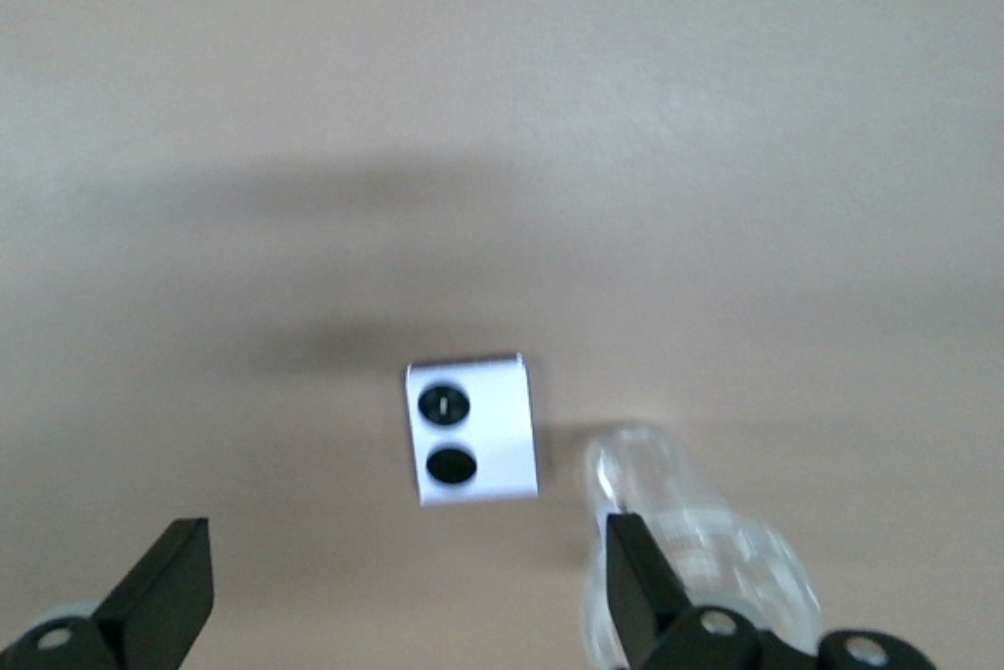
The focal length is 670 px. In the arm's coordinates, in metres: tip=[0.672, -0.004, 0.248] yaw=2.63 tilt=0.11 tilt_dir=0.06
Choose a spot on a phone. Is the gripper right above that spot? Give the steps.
Phone: pixel (474, 429)
Spot straight below the gripper: (468, 310)
Error right in the picture ~ 0.003 m
Error up in the picture ~ -0.071 m
Picture right, in the arm's axes = (cos(yaw), sin(yaw)) = (cos(2.63), sin(2.63)) = (-0.872, 0.490)
Picture up, in the arm's axes = (-sin(yaw), cos(yaw)) = (-0.490, -0.872)
Move = error right * picture right + error up * picture up = 0.003 * (-0.872, 0.490) + (-0.071) * (-0.490, -0.872) = (0.032, 0.063) m
Goal = tip + move = (0.672, -0.004) + (0.032, 0.063) = (0.704, 0.059) m
Distance to move = sqrt(0.032**2 + 0.063**2) = 0.071 m
Lined up (within 0.02 m)? 0.071 >= 0.02, so no
